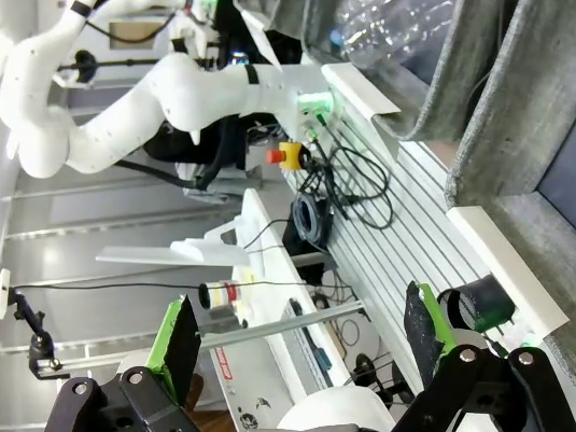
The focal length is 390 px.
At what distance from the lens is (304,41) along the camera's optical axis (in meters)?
0.556

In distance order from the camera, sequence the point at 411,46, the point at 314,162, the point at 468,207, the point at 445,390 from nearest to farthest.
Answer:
the point at 445,390, the point at 468,207, the point at 411,46, the point at 314,162

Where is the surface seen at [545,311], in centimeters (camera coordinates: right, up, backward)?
(16.4, -6.1, -20.8)

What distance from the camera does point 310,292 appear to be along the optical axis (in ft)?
3.042

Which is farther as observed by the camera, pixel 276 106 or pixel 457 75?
pixel 276 106

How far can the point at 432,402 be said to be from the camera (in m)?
0.081

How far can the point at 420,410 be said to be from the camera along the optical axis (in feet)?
0.259

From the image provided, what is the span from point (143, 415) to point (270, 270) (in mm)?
948

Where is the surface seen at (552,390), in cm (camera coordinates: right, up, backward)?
(6.8, -4.4, -7.7)

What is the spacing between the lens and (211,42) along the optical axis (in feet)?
5.388

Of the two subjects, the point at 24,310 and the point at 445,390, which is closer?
the point at 445,390

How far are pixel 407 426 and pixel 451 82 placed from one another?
1.155 feet

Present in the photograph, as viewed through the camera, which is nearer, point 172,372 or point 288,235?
point 172,372

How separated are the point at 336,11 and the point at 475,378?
1.814 ft

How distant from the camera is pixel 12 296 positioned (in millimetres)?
492

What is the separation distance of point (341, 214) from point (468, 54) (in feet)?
1.777

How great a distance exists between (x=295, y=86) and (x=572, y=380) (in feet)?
2.447

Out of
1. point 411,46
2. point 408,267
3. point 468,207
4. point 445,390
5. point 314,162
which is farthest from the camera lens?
point 314,162

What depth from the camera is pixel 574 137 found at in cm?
28.4

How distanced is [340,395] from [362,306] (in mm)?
524

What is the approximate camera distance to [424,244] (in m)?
0.592

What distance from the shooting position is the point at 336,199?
0.840 metres

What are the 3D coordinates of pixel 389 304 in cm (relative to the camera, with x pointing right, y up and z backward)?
(18.8, -16.3, -69.9)
